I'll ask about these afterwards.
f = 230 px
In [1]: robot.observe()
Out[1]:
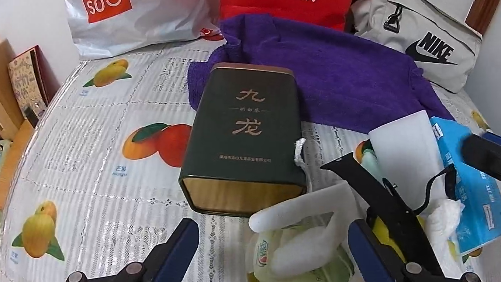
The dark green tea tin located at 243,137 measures 7.0 cm across.
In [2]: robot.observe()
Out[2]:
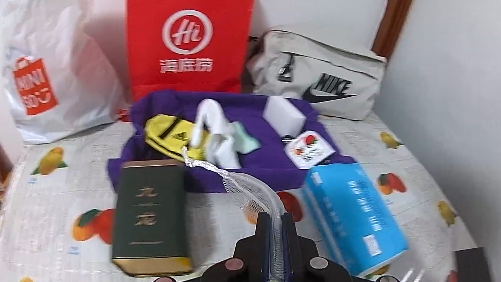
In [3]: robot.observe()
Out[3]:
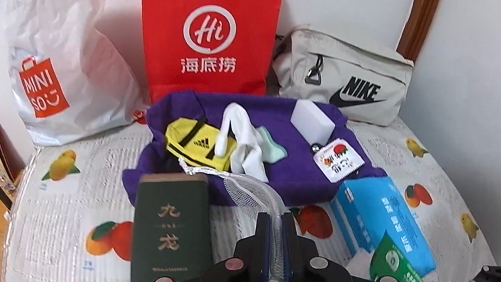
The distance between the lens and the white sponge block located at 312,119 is 38.0 cm.
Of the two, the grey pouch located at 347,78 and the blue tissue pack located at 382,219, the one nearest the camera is the blue tissue pack.
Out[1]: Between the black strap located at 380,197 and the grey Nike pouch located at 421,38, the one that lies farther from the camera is the grey Nike pouch.
